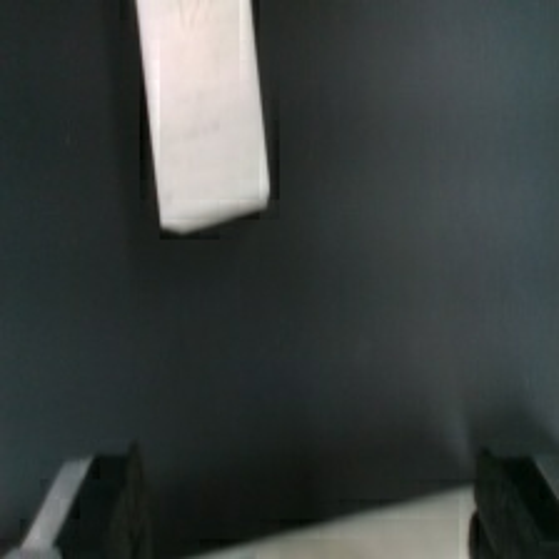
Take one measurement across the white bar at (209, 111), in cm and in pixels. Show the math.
Real size ≈ 3.0 cm
Endpoints: (151, 117), (260, 106)
Apparent size = √((260 - 151)² + (117 - 106)²) = 110 px
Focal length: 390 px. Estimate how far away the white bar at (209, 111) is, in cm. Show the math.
Depth = focal length · real size / apparent size = 390 · 3.0 / 110 = 10.6 cm
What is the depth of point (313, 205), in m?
0.142
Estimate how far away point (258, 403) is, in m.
0.141
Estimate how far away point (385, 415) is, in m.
0.144
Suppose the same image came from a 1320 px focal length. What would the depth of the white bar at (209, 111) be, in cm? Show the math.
Depth = focal length · real size / apparent size = 1320 · 3.0 / 110 = 36.0 cm
